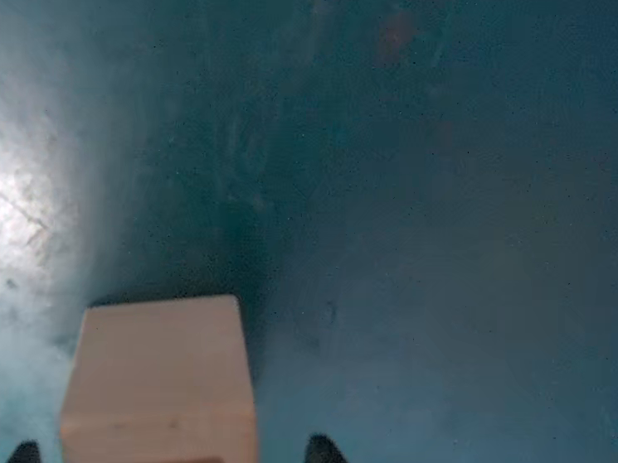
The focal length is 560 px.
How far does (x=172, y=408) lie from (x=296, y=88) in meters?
0.054

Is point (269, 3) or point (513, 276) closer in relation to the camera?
point (269, 3)

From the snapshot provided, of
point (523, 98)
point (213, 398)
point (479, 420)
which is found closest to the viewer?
point (213, 398)

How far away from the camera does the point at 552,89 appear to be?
0.110 meters

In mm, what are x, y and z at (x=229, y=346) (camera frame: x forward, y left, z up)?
(97, 14, -18)

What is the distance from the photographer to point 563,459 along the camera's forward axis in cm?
14.4

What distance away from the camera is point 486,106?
0.356 feet

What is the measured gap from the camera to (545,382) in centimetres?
13.5

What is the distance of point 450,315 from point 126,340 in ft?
0.211

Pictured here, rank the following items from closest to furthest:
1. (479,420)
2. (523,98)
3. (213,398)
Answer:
(213,398) < (523,98) < (479,420)

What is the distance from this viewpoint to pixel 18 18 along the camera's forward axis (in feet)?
0.270

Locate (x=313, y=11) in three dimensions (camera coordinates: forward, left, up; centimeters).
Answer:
(9.5, 0.0, 3.5)

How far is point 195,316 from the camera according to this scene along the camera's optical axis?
10.3 cm

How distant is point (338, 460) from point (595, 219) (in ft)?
0.213

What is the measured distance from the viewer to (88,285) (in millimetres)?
103

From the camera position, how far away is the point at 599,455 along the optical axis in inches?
5.72

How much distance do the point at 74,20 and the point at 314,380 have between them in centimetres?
8.2

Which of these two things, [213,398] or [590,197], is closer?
[213,398]

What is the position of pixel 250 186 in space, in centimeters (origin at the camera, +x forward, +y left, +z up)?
(10.4, 1.1, 0.8)

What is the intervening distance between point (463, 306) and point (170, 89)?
0.070m

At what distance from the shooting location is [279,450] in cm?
12.7

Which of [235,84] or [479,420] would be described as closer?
[235,84]
